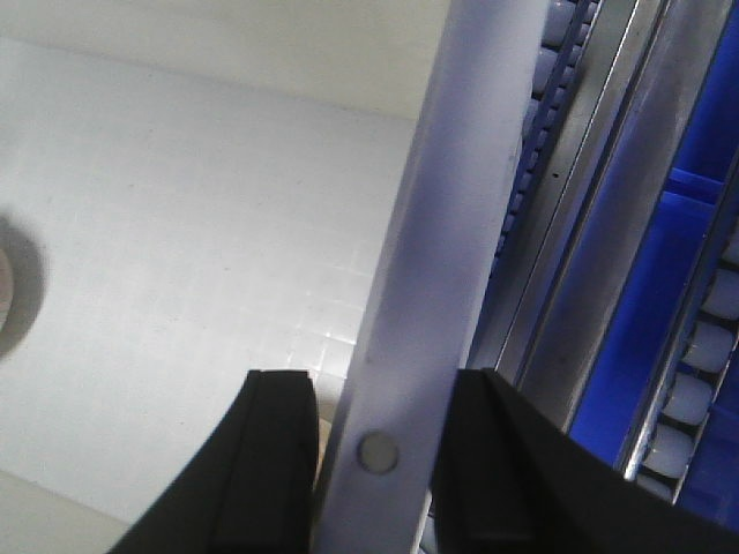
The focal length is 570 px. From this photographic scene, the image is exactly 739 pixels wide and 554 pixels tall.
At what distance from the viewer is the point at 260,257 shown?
33.3 cm

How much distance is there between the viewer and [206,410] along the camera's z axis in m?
0.329

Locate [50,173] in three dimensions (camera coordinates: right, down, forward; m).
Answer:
(-0.203, -0.055, 0.368)

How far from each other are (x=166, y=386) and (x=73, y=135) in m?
0.172

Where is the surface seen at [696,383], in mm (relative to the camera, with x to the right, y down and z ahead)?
(186, 70, 328)

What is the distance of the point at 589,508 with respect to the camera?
0.229ft

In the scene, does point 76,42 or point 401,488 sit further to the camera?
point 76,42

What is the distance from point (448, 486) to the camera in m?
0.092

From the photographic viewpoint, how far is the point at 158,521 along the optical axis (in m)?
0.072

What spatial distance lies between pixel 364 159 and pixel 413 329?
246mm

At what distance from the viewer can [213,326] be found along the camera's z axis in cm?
33.4

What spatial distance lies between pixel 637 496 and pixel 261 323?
272 mm

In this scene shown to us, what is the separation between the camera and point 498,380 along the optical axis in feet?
0.353

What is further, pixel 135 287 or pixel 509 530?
pixel 135 287

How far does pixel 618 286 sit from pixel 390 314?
0.266m

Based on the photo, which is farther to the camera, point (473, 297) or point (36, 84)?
point (36, 84)

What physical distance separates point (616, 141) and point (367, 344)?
29.3 cm

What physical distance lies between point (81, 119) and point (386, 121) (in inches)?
7.79

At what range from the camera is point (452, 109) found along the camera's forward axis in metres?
0.092

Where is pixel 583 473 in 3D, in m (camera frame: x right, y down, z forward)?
(0.029, 0.029, 0.078)

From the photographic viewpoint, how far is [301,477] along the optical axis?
3.46 inches
